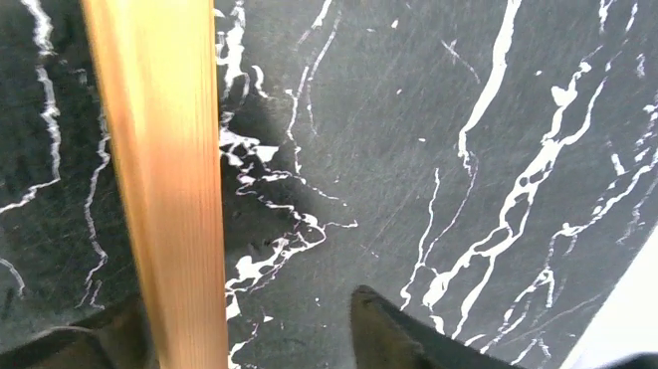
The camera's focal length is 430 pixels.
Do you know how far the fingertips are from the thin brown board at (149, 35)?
I estimate 3.5 inches.

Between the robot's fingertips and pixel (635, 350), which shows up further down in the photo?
In the photo, pixel (635, 350) appears further down.

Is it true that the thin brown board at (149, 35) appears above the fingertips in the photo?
Yes.

